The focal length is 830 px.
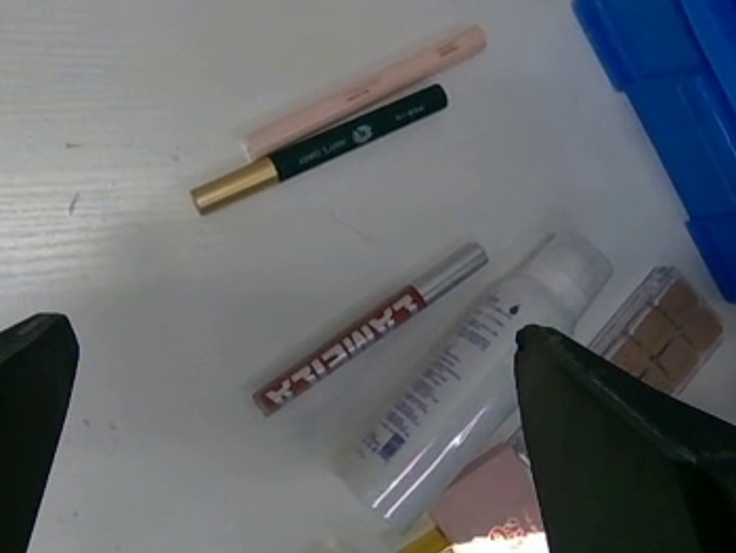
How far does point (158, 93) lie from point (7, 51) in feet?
0.222

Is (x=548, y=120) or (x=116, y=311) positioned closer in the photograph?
(x=116, y=311)

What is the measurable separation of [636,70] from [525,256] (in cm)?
10.8

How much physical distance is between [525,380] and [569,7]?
328 millimetres

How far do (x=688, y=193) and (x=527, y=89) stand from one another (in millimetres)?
102

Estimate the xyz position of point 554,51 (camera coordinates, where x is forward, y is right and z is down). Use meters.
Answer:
(0.424, 0.096, -0.116)

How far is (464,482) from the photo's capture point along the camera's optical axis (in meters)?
0.410

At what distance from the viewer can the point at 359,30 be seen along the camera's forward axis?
0.395 meters

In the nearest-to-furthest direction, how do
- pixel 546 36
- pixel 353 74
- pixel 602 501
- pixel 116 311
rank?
1. pixel 602 501
2. pixel 116 311
3. pixel 353 74
4. pixel 546 36

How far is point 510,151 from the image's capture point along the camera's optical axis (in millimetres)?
420

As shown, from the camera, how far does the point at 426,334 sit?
41.0 centimetres

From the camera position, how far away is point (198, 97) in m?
0.375

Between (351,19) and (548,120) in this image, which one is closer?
(351,19)

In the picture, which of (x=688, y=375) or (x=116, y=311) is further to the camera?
(x=688, y=375)

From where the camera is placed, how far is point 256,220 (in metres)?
0.385

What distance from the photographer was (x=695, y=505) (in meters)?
0.082

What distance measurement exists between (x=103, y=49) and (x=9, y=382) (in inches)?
10.91

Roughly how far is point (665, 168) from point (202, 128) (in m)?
0.243

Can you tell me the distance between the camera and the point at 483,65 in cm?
41.4

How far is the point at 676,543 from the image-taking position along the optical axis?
0.086m

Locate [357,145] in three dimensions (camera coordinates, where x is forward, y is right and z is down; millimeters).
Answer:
(388, -5, -62)

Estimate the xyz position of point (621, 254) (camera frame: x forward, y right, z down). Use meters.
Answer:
(0.439, 0.133, -0.012)

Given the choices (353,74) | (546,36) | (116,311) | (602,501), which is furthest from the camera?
(546,36)
